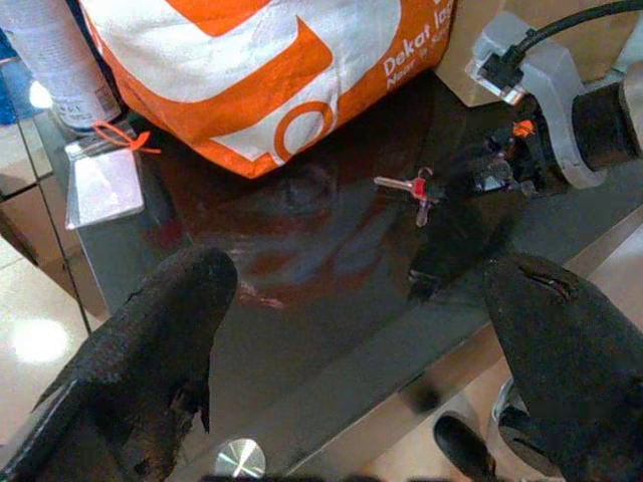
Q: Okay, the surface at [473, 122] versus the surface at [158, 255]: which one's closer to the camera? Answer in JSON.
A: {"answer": "surface at [158, 255]"}
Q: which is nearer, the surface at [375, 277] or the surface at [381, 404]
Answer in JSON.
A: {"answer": "surface at [381, 404]"}
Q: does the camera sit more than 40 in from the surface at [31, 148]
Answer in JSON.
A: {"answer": false}
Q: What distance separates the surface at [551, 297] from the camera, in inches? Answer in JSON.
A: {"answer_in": 3.0}
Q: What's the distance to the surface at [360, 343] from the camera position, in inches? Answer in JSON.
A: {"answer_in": 11.4}
